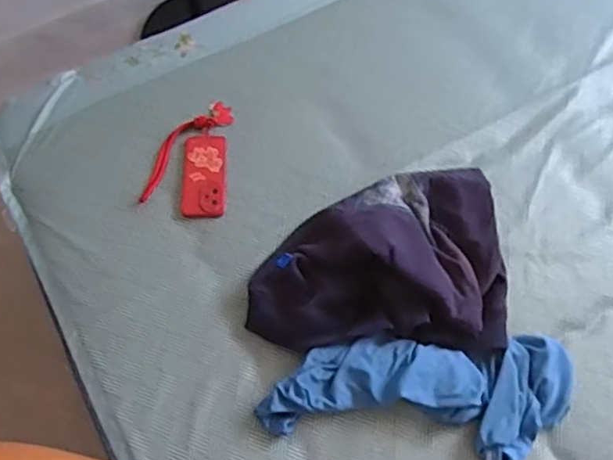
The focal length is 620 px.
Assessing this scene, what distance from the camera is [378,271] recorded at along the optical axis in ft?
3.150

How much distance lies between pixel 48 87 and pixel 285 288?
0.652 meters

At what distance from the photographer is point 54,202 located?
3.598 ft

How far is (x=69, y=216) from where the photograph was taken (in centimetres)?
108.8

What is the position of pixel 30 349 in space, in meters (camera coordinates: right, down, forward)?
(-0.637, 0.277, 1.387)

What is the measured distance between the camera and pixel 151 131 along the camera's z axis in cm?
115.8

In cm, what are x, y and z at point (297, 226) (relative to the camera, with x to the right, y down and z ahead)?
(-1.7, -0.6, 110.9)

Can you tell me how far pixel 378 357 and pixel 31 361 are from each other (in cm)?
87.5

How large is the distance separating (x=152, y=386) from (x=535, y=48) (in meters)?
0.959

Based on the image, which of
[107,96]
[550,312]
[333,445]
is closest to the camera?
[333,445]

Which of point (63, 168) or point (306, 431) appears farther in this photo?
point (63, 168)

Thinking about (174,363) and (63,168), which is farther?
(63,168)

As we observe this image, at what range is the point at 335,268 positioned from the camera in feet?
3.235

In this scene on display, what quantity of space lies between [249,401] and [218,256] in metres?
0.256

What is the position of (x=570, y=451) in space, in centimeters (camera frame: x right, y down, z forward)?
(38.7, 32.7, 96.6)

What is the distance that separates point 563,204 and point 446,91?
0.297 meters

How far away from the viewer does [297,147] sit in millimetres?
1157

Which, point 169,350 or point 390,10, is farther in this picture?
point 390,10

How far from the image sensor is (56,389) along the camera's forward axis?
1.429 metres

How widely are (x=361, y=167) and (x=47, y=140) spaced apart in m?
0.605

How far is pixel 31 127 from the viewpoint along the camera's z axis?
1158 millimetres

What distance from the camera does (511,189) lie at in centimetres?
114.0

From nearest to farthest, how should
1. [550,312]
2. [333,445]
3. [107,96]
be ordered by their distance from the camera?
[333,445], [550,312], [107,96]
